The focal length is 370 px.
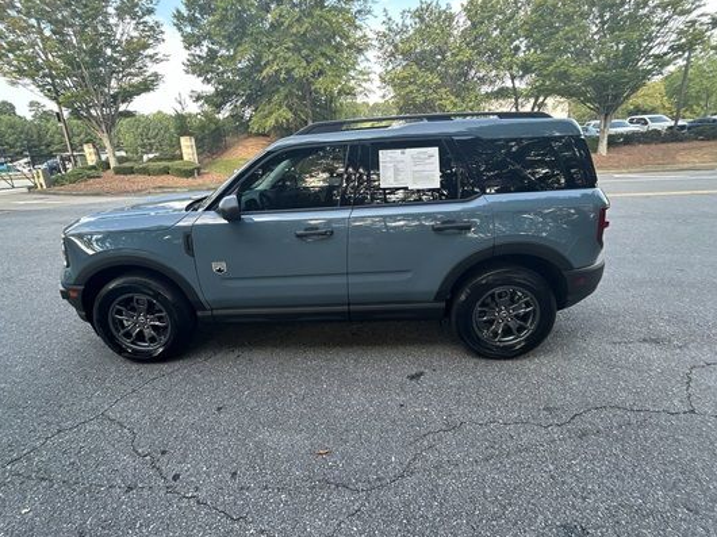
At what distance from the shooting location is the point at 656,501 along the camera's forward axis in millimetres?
1883

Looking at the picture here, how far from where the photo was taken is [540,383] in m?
2.76

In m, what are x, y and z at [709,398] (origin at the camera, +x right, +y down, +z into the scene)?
(2.32, 0.85, 2.59)

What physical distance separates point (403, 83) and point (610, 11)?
10.5 metres

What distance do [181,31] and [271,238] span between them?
106 ft

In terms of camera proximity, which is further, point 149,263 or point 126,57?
point 126,57

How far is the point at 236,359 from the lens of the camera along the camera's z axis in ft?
10.2

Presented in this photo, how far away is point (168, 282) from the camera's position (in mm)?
2973

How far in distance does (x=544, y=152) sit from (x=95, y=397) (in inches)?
151

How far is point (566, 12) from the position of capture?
17961mm

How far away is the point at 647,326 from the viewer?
140 inches

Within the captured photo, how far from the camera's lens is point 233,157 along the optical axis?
84.1 feet

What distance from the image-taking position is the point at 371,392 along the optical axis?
2.67m

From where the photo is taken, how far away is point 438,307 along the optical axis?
3004 mm

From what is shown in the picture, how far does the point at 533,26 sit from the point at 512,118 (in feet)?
70.8

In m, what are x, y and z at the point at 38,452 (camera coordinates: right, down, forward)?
(-1.94, 1.11, 2.17)

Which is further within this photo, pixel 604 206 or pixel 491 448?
pixel 604 206

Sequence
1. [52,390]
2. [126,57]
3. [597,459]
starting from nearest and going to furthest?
[597,459] < [52,390] < [126,57]

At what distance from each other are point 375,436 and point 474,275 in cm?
144

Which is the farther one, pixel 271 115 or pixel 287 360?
pixel 271 115

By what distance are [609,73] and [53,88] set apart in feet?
95.1

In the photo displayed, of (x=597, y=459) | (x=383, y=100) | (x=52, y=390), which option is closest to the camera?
(x=597, y=459)

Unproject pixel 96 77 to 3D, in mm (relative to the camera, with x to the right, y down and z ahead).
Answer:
(-15312, -11151, 20333)
